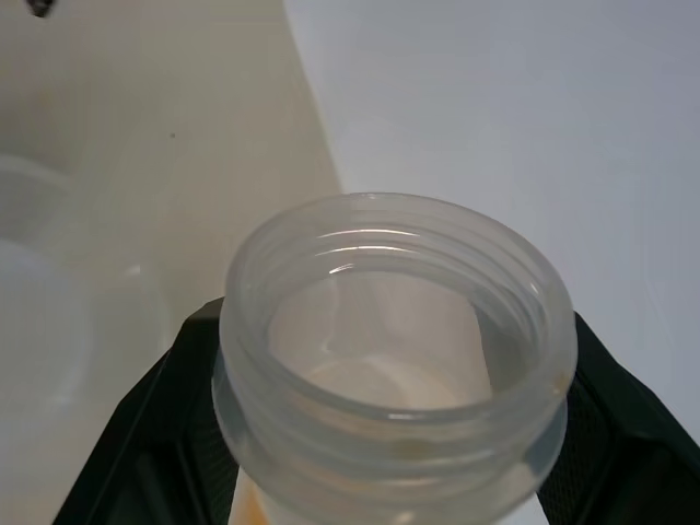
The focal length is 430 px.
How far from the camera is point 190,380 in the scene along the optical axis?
64mm

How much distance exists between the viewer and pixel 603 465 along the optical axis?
2.46 inches

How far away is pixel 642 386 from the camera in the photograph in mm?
67

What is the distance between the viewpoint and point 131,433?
0.060 metres

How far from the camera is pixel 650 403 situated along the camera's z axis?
0.210 ft

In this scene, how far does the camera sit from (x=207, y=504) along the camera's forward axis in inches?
2.51

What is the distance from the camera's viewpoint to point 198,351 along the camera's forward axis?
0.068 m

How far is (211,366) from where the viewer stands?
2.64 inches
